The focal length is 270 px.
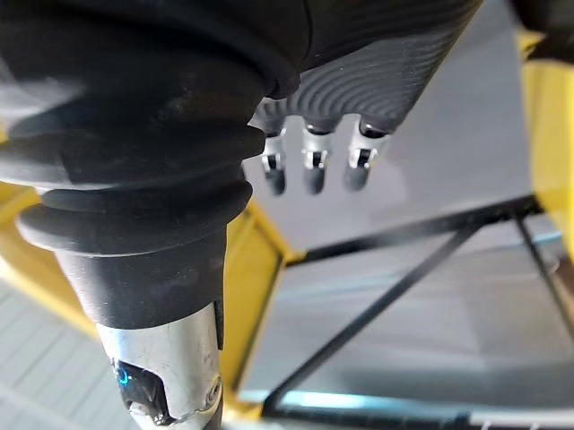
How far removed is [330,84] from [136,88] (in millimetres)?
53

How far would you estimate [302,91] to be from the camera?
0.081 metres

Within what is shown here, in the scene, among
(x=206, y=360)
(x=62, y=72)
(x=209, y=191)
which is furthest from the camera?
(x=206, y=360)

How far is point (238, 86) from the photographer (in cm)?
5.3

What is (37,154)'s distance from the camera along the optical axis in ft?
0.147

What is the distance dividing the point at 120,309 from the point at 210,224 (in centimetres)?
3.3

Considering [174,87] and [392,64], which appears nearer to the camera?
[174,87]

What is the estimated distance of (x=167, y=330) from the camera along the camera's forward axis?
0.074 meters

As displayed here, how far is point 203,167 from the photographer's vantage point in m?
0.055

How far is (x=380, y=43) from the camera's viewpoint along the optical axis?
62 millimetres

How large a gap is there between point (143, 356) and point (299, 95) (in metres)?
0.088

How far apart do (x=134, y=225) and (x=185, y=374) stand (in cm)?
5.3

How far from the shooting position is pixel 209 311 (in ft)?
0.265

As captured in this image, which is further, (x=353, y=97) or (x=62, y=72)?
(x=353, y=97)

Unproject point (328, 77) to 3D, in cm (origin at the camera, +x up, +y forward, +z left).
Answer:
(4.0, 7.3, -1.3)

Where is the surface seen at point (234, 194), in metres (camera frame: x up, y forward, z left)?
(0.008, 0.068, 0.011)

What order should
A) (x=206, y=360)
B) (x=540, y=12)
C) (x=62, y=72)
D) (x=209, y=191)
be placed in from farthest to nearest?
(x=540, y=12)
(x=206, y=360)
(x=209, y=191)
(x=62, y=72)

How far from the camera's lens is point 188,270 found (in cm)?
6.8

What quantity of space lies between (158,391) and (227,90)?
0.084 m

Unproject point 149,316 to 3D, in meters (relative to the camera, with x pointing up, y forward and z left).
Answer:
(-0.024, 0.070, 0.034)

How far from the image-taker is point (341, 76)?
7.3 centimetres

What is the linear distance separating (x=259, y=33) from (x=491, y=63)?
1.367ft
